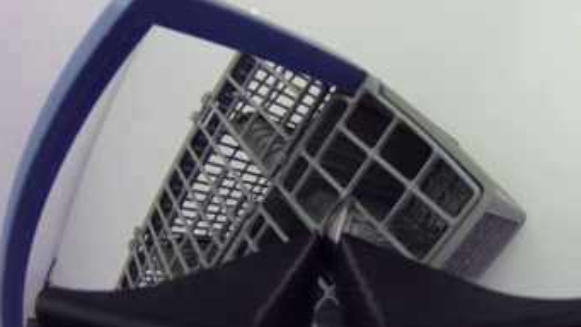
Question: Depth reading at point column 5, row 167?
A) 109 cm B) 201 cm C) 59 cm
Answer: C) 59 cm

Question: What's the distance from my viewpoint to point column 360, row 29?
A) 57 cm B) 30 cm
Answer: B) 30 cm

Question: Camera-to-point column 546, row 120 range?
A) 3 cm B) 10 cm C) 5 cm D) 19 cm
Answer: D) 19 cm

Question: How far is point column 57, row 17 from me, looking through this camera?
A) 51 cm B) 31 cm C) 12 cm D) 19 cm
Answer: A) 51 cm

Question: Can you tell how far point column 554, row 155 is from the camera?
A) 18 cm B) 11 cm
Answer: A) 18 cm

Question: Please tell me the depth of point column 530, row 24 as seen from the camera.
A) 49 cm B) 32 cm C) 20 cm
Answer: C) 20 cm

